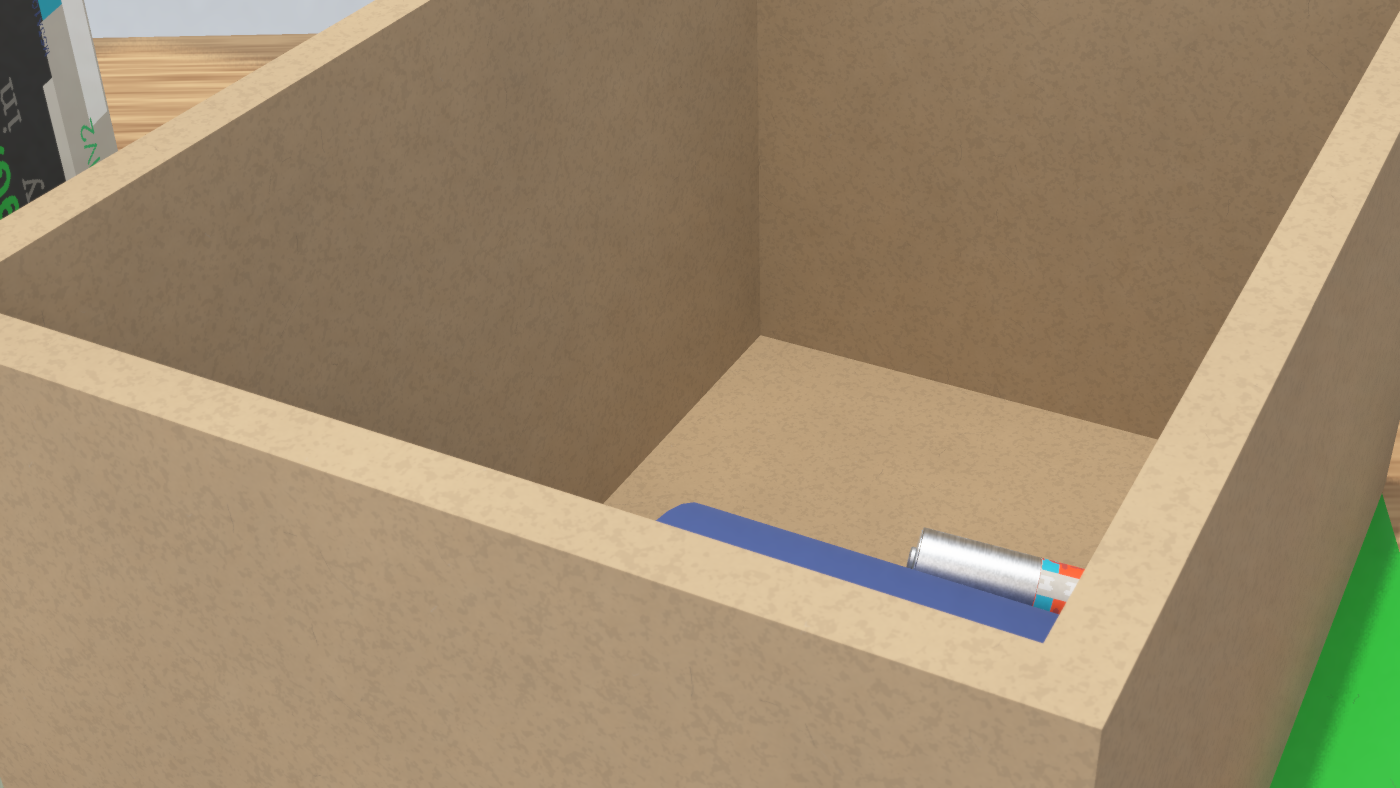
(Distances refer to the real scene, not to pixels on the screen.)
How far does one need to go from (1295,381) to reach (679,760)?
11.1cm

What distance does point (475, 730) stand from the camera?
0.261 m

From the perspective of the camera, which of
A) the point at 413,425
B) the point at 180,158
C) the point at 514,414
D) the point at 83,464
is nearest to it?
the point at 83,464

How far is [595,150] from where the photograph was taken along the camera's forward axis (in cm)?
45.9

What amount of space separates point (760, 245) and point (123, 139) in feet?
0.961

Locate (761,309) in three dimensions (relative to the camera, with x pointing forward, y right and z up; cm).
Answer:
(57.7, 1.9, 2.6)

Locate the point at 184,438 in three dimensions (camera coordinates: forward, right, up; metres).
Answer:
(0.258, -0.072, -0.006)

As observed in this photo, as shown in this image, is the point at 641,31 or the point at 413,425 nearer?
the point at 413,425

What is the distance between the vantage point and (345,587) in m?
0.258

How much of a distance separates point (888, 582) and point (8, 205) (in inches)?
7.26

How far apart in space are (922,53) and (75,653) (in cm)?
29.1

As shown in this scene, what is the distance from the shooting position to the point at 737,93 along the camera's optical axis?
0.524m

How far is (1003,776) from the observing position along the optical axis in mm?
214

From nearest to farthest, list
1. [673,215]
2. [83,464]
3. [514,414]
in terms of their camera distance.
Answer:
[83,464] → [514,414] → [673,215]

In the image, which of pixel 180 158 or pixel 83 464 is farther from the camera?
pixel 180 158

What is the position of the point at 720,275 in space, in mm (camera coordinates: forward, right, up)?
(544, 6, 35)

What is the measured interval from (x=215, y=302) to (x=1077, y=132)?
247 millimetres

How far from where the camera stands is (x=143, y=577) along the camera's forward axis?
28.2cm

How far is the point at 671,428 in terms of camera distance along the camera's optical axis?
1.774 feet

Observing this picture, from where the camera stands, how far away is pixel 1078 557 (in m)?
0.488

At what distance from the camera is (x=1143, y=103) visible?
480mm

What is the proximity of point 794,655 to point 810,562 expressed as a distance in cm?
14.5

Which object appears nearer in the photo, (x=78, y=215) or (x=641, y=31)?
(x=78, y=215)
